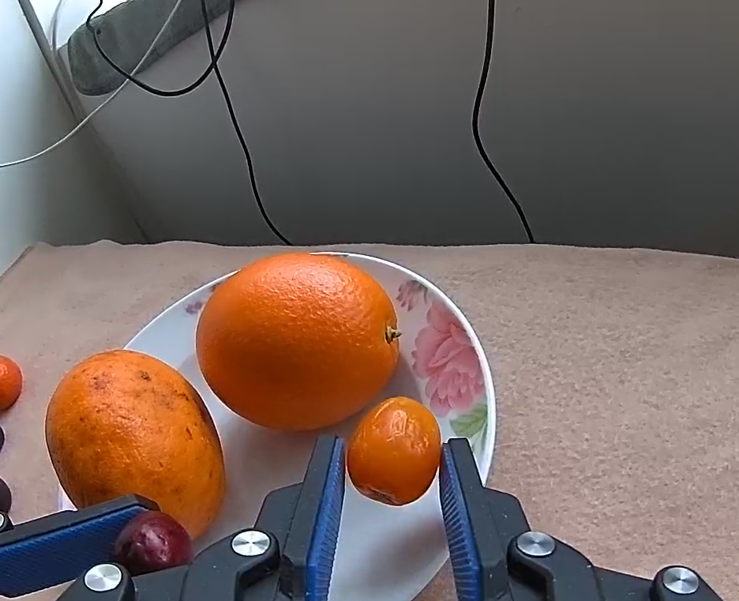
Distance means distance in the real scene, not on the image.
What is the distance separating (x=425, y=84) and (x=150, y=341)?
0.251 metres

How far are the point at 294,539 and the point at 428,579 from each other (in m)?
0.049

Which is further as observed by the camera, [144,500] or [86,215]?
[86,215]

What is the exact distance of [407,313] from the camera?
18.8 centimetres

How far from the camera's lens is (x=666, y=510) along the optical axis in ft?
0.412

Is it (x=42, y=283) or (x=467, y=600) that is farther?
(x=42, y=283)

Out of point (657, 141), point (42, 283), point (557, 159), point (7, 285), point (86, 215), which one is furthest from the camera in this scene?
point (86, 215)

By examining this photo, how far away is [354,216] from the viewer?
43.6 cm

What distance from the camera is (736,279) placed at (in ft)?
0.592

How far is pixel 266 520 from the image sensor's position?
0.281ft

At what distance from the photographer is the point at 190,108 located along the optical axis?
42.0 centimetres

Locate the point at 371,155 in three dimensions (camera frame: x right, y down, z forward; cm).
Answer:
(0.1, -11.8, 38.5)

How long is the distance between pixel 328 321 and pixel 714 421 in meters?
0.143

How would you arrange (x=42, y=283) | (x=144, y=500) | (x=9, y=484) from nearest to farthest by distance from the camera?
1. (x=144, y=500)
2. (x=9, y=484)
3. (x=42, y=283)

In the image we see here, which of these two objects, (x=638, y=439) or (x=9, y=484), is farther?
(x=9, y=484)

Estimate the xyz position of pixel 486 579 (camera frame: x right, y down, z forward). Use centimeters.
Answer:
(1.9, 4.5, 6.9)

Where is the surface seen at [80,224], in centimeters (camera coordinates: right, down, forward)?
(-36.6, -10.0, 53.3)

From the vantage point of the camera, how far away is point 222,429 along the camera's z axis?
20.0 cm

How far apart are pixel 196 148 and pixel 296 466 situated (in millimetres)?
382

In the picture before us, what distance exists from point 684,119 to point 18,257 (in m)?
0.652

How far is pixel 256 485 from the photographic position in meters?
0.175

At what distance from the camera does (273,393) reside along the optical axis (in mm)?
153

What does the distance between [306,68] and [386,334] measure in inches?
10.87
